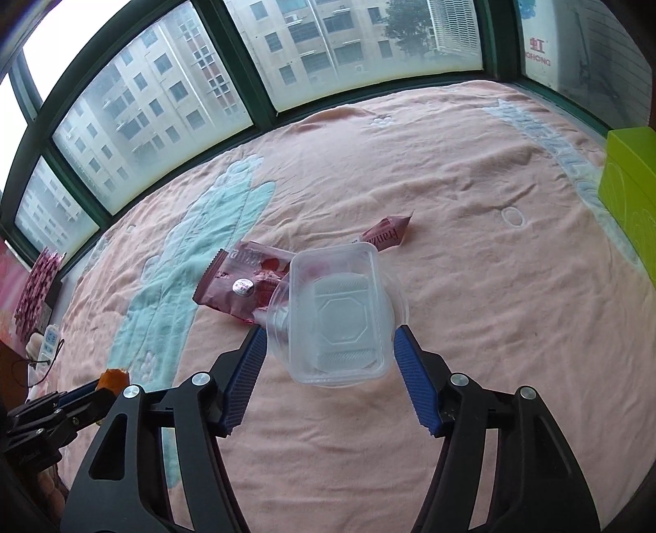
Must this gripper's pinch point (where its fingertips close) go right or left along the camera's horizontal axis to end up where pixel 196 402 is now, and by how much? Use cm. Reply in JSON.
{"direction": "left", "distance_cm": 4.2}

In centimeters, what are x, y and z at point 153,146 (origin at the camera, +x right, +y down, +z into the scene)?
(-45.7, -30.5, 48.3)

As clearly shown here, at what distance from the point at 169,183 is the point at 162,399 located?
2.042 ft

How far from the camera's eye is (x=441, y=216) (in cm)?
21.0

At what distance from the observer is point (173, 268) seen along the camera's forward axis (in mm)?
299

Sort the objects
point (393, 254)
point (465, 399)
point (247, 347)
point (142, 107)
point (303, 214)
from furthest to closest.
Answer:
point (142, 107) > point (303, 214) > point (393, 254) > point (247, 347) > point (465, 399)

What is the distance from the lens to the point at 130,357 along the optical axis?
0.227 m

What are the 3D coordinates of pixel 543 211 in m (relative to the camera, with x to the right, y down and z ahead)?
(0.203, -0.051, 0.174)

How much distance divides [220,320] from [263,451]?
0.126 m

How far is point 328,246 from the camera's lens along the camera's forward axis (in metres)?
0.228

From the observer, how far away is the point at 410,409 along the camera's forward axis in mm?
129

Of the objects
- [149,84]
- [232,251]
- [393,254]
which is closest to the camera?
[393,254]

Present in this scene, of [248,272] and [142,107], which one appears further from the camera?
[142,107]

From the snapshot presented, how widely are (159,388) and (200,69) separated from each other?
1.932ft

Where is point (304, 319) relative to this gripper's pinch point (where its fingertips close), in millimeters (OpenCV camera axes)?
(-18, 0, 37)

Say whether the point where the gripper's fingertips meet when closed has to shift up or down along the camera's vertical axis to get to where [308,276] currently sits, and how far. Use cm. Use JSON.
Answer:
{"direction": "up", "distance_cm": 2.9}

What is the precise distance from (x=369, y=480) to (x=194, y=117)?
2.245 ft

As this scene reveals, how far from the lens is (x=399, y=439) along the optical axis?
120mm

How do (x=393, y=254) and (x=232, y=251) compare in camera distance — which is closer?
(x=393, y=254)

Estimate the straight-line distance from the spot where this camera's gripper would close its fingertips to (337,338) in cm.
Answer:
3.5

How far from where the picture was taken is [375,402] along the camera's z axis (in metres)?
0.139

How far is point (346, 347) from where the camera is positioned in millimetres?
157

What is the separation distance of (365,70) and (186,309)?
1.901 ft

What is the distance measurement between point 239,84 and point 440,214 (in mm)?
482

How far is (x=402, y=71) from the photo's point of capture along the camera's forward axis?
17.65 inches

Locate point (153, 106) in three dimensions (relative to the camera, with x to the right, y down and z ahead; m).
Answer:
(-0.425, -0.379, 0.403)

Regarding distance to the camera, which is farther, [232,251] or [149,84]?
[149,84]
